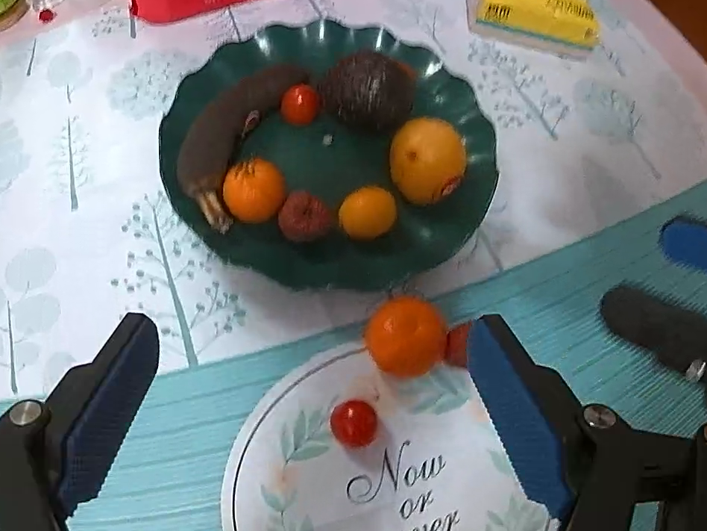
Out of the tangerine and the cherry tomato seen at 353,423, which is the smaller object in actual size? -> The cherry tomato
The avocado is the destination. Which way should the brown banana be pushed: left or right? -> Right
Tell me whether the yellow tissue pack is left or right of the cherry tomato seen at 353,423 in the image. -> Right
